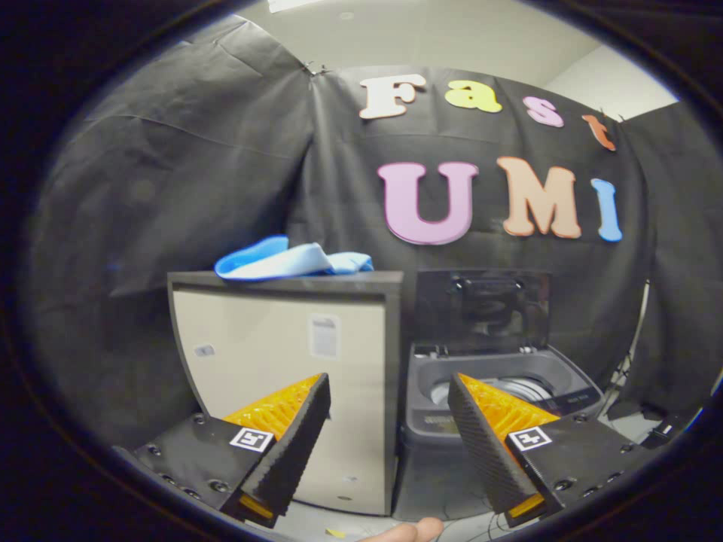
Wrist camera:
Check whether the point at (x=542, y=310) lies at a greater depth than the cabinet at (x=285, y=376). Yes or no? Yes.
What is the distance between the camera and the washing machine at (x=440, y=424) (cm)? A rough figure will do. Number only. 29
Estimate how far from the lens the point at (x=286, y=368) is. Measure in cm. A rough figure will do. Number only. 29
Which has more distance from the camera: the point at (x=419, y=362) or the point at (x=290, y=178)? point at (x=290, y=178)
